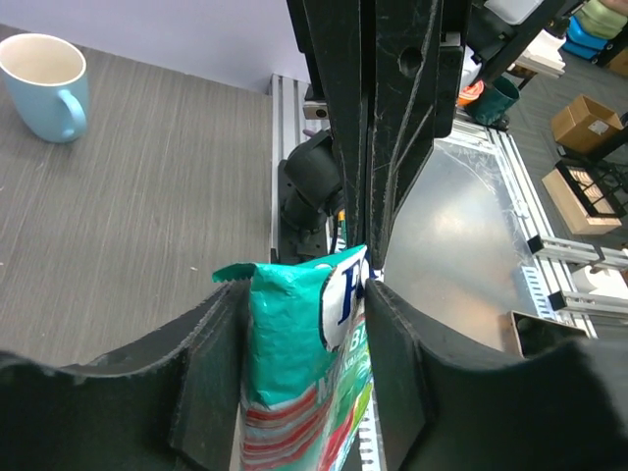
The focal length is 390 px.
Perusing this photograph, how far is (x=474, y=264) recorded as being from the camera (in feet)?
2.145

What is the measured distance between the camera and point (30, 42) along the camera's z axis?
1.404 feet

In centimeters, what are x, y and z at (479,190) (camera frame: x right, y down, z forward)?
(32.8, -9.4, 76.7)

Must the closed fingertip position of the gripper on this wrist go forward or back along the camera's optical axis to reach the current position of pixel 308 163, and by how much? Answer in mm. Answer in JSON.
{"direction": "forward", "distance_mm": 296}

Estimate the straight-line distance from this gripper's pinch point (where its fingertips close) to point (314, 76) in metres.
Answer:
0.104

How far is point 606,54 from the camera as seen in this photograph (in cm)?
386.4

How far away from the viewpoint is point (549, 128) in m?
2.873

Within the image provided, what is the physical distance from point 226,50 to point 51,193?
0.360 meters

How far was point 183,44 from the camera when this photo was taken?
621 millimetres

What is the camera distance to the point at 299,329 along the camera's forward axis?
113mm

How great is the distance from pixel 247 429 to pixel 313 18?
0.144m

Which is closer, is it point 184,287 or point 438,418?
point 438,418

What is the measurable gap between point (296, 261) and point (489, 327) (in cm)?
32.3

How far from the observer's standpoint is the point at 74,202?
455mm

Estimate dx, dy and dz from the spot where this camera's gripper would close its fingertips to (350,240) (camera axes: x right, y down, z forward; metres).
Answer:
(0.018, -0.017, 0.011)

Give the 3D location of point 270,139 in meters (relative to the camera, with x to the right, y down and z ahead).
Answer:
(-0.073, -0.160, 0.629)

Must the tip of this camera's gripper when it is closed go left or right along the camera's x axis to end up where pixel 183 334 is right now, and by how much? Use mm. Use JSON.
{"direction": "left", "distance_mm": 27}

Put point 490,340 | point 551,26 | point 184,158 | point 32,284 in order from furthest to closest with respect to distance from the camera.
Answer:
point 551,26
point 490,340
point 184,158
point 32,284

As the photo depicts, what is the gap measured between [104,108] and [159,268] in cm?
26.2

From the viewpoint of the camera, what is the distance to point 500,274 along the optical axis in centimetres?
66.6

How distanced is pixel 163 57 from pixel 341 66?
60.3cm

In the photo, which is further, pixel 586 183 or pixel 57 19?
pixel 586 183

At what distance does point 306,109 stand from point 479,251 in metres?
0.559

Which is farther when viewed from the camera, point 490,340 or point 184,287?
point 490,340

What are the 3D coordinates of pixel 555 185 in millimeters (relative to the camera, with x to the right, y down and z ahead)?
(1543, -331, 2445)

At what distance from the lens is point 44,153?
473mm

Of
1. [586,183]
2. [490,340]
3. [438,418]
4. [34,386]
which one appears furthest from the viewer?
[586,183]
